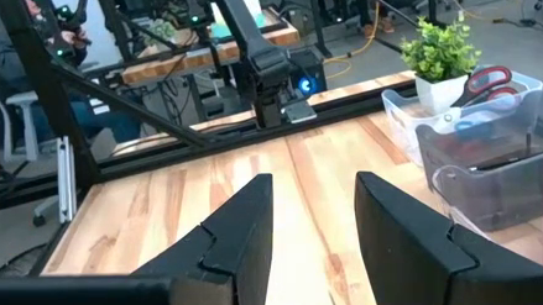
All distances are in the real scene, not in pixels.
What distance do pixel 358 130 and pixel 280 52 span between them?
20.0 cm

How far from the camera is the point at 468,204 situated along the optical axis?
409 mm

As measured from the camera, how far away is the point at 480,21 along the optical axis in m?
4.235

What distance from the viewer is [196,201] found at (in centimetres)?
64.4

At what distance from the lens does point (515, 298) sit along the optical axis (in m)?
0.047

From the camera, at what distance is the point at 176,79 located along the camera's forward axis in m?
1.785

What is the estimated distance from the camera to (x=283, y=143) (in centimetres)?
75.3

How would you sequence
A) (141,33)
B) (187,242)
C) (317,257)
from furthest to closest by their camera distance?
1. (141,33)
2. (317,257)
3. (187,242)

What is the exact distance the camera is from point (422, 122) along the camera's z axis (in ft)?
1.721

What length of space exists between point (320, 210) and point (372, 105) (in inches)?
12.73

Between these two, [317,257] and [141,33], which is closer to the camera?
[317,257]

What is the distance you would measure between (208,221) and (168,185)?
25.97 inches

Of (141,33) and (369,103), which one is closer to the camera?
(369,103)

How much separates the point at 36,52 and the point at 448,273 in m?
0.776

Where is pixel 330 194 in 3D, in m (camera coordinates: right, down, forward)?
(0.084, 0.059, 0.572)

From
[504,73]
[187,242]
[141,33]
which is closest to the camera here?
[187,242]

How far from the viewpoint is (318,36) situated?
4.166m

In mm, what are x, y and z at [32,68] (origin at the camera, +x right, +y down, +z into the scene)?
(-409, -145, 692)

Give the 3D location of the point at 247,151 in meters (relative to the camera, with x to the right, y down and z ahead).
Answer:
(-0.043, -0.003, 0.762)

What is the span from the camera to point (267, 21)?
2.018 m

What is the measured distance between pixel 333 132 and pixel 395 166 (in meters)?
0.174

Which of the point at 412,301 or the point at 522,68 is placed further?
the point at 522,68

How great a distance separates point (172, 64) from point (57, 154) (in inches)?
41.63
